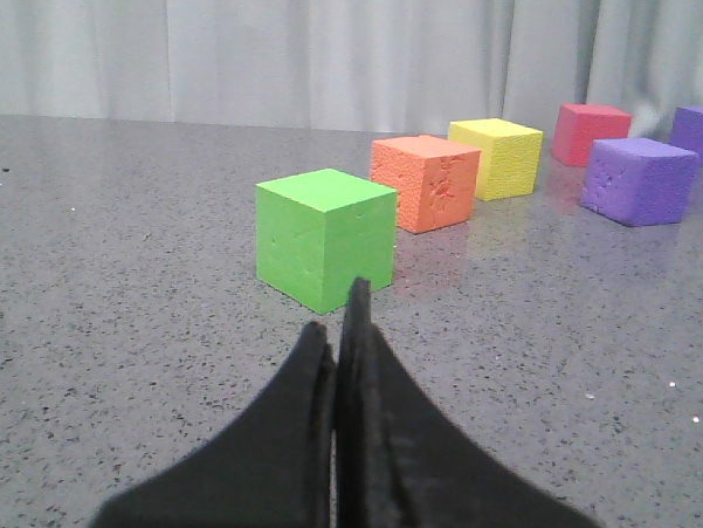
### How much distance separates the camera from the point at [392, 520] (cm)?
6.5 centimeters

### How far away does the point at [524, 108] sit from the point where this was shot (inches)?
29.8 inches

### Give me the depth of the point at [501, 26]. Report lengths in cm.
72.1 centimeters

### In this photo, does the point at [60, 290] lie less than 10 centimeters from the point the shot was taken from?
no

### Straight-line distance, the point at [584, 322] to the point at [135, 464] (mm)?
242 millimeters

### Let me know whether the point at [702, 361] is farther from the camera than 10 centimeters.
yes

